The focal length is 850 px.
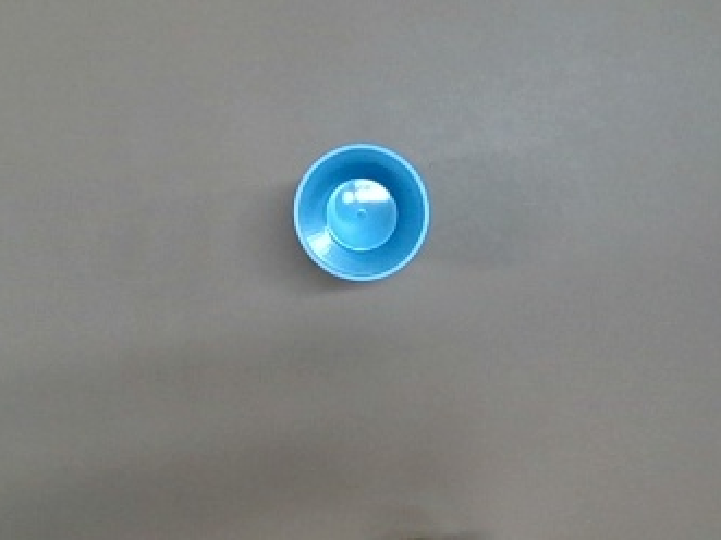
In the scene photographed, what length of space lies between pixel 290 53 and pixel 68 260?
22.3 cm

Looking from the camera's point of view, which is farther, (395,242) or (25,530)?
(25,530)

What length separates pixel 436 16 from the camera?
61.4 cm

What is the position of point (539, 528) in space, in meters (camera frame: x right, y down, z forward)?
(0.138, 0.199, 0.638)

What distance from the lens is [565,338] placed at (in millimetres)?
628

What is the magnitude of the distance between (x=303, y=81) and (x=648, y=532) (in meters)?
0.429

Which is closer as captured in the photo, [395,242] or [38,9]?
[395,242]

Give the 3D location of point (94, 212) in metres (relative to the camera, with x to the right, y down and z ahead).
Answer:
(-0.196, -0.042, 0.626)

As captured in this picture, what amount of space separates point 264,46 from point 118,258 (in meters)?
0.188

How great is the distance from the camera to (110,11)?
0.616 meters

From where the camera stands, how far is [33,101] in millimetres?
621

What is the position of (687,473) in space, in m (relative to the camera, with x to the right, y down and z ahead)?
(0.250, 0.156, 0.633)

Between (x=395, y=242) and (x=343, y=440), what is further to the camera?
(x=343, y=440)

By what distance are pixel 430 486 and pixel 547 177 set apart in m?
0.249

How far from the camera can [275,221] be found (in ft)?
2.055

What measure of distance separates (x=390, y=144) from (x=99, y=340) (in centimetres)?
26.2

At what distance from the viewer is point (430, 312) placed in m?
0.630

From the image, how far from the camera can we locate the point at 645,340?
627 mm

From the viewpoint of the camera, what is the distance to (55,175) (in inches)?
24.56

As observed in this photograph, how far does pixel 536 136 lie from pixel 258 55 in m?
0.210

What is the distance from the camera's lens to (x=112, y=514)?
0.642m
